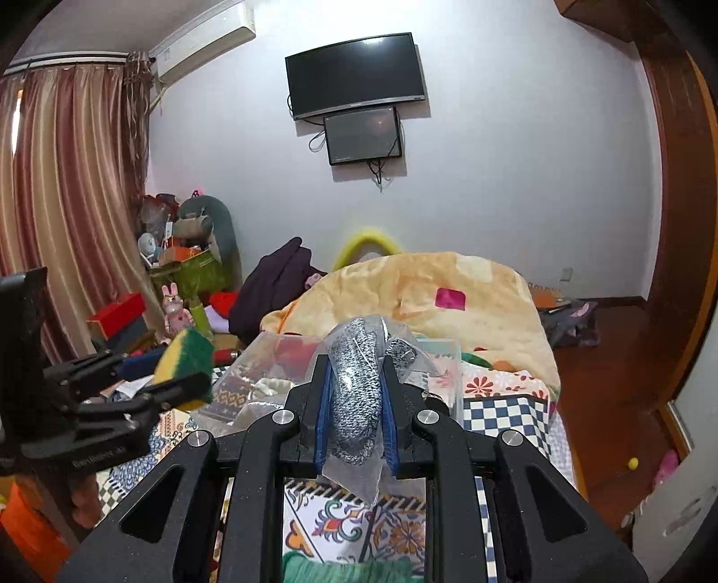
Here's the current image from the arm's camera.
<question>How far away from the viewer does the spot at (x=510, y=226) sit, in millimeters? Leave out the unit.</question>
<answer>1357</answer>
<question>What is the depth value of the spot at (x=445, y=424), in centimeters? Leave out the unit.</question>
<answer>7.1</answer>
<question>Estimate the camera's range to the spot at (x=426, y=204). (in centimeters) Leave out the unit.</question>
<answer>142.6</answer>
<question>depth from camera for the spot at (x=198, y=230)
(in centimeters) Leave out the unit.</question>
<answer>156.6</answer>
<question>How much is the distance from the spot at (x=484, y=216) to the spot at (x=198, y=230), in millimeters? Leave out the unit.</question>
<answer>1737</answer>
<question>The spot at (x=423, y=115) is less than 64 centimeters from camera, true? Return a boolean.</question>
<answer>false</answer>
